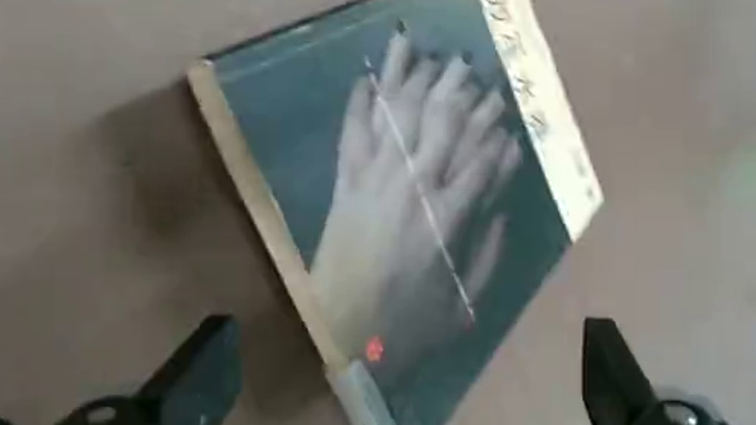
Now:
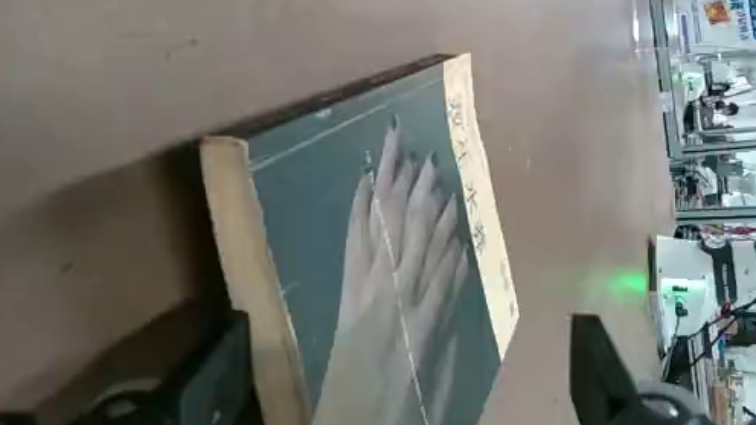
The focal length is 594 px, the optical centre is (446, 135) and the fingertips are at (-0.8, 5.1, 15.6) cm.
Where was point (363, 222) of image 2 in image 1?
[363, 117]
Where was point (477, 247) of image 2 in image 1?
[535, 135]
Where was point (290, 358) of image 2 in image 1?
[280, 228]
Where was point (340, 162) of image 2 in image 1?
[328, 68]
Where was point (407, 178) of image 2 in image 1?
[425, 76]
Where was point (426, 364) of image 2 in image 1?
[459, 238]
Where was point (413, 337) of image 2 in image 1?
[440, 214]
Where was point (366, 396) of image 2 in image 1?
[376, 260]
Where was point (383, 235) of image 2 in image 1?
[390, 128]
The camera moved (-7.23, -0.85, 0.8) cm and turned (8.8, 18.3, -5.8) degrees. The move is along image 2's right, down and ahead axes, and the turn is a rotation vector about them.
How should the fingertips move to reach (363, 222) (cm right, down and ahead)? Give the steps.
Same point in image 1: (363, 117)
Lens distortion: small
Corrected for the turn = (363, 117) rotated by (-8.8, -18.3, 5.8) degrees = (149, 192)
Parallax in x = 149 − 363 = -214 px
Pixels from centre = 149 − 446 = -297 px
Depth = (focal length × move right − pixels from centre × move ahead) ÷ parallax = (594 × (-7.23) − (-297) × 0.8) ÷ (-214) = (-4294.62 − (-237.6)) ÷ (-214) = -4057.02 ÷ (-214) = 19.0 cm
Right of the camera = (x − centre x) × depth ÷ focal length = (363 − 446) × 19.0 ÷ 594 = -2.7 cm
Down from the camera = (y − centre y) × depth ÷ focal length = (222 − 135) × 19.0 ÷ 594 = 2.8 cm
Offset = (right, down, depth) − fingertips = (-2.7, 2.8, 19.0) − (-0.8, 5.1, 15.6) = (-1.9, -2.3, 3.4) cm
Would the fingertips close on that exact spot? no
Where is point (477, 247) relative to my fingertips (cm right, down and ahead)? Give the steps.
Same point in image 1: (535, 135)
Lens distortion: small
Corrected for the turn = (535, 135) rotated by (-8.8, -18.3, 5.8) degrees = (338, 227)
Parallax in x = 338 − 477 = -139 px
Pixels from centre = 338 − 446 = -108 px
Depth = (focal length × move right − pixels from centre × move ahead) ÷ parallax = (594 × (-7.23) − (-108) × 0.8) ÷ (-139) = (-4294.62 − (-86.4)) ÷ (-139) = -4208.22 ÷ (-139) = 30.3 cm
Right of the camera = (x − centre x) × depth ÷ focal length = (477 − 446) × 30.3 ÷ 594 = 1.6 cm
Down from the camera = (y − centre y) × depth ÷ focal length = (247 − 135) × 30.3 ÷ 594 = 5.7 cm
Offset = (right, down, depth) − fingertips = (1.6, 5.7, 30.3) − (-0.8, 5.1, 15.6) = (2.4, 0.6, 14.7) cm
Would the fingertips close on that exact spot? no
